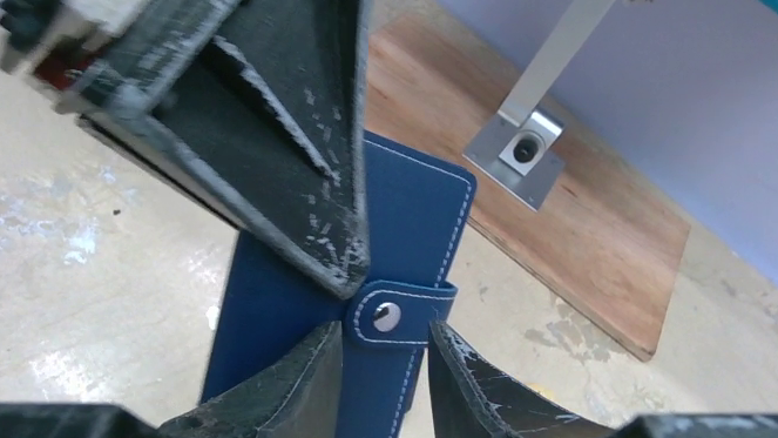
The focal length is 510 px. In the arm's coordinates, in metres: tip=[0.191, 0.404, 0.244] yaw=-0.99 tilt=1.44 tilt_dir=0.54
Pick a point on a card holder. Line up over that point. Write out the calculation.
Card holder: pixel (413, 209)
Spot straight below the gripper: (371, 349)
Offset right in the picture: about 0.005 m
Offset up in the picture: about 0.037 m
Picture right, in the arm's axes = (cos(yaw), sin(yaw)) = (cos(-0.99), sin(-0.99)) = (0.549, -0.836)
Picture up, in the arm's axes = (-sin(yaw), cos(yaw)) = (0.836, 0.549)
Move = offset right * picture right + offset up * picture up = 0.005 * (0.549, -0.836) + 0.037 * (0.836, 0.549) = (0.034, 0.016) m
New position = tip + move = (0.191, 0.404) + (0.034, 0.016) = (0.225, 0.420) m
Distance to move = sqrt(0.034^2 + 0.016^2) = 0.038 m
Lined up before moving (within 0.02 m)? 0.038 >= 0.02, so no
